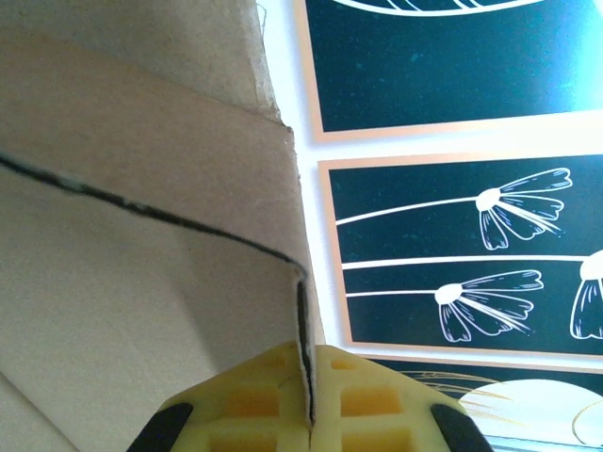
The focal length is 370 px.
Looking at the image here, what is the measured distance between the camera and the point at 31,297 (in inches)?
4.99

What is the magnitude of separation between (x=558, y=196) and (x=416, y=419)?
402 mm

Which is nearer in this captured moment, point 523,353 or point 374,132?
point 374,132

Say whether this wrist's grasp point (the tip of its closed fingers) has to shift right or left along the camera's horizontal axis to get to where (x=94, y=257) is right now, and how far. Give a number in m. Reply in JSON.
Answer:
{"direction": "left", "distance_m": 0.068}

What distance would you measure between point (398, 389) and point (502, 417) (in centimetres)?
72.5

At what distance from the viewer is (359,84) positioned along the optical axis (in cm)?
34.3

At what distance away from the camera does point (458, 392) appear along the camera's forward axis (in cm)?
61.7

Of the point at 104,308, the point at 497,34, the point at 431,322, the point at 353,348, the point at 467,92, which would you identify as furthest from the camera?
the point at 353,348

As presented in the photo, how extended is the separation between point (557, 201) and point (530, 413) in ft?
1.42

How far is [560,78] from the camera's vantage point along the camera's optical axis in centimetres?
31.0

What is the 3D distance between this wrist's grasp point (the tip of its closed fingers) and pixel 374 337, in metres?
0.51

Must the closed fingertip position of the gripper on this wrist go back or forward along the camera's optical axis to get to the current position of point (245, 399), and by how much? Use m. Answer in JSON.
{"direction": "back", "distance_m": 0.020}

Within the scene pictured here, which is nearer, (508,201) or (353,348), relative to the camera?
(508,201)

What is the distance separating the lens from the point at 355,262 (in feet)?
1.57

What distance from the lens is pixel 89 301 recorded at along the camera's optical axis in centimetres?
12.8

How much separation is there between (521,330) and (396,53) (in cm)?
40.4

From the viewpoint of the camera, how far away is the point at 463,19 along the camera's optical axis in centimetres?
29.7

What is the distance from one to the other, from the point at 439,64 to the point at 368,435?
1.093 ft

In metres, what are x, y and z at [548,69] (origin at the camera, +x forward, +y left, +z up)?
(0.307, -0.207, 0.132)

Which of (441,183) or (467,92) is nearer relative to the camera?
(467,92)

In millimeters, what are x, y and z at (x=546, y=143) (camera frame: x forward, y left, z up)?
(344, -231, 79)

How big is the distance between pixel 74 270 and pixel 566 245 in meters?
0.47

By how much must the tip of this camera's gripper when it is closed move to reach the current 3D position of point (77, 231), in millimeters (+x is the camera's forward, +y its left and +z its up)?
(23, 71, 33)

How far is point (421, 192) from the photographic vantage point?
40.0 cm

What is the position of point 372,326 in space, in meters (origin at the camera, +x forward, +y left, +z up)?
(0.551, -0.108, -0.145)

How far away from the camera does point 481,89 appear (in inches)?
12.86

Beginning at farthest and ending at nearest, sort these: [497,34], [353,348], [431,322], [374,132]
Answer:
[353,348], [431,322], [374,132], [497,34]
